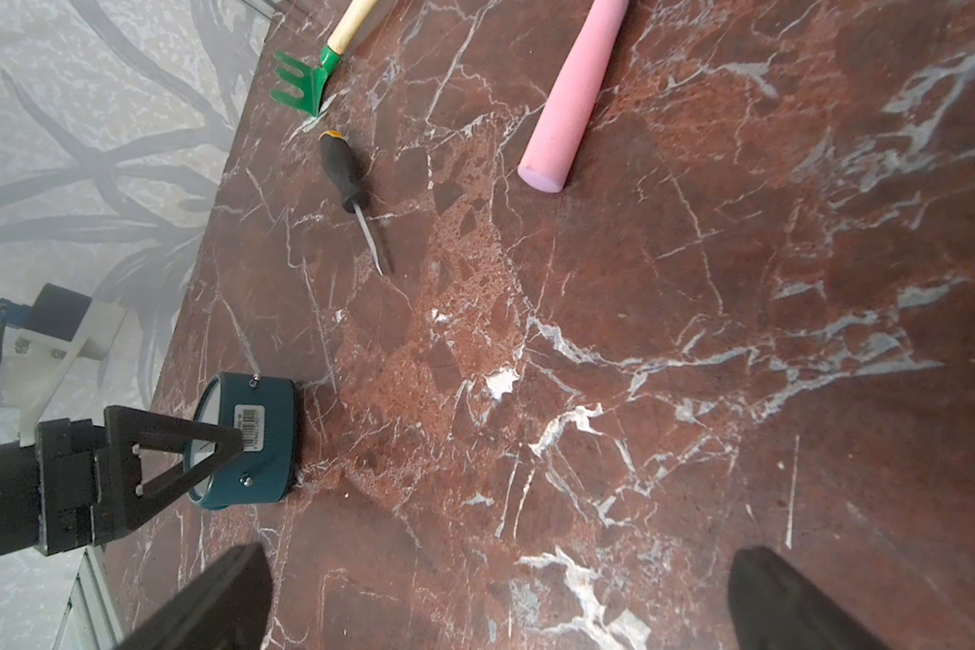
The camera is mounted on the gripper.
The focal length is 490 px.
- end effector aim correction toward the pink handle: Right: 4 cm, then up: 6 cm
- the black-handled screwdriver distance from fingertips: 35 cm
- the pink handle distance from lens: 25 cm
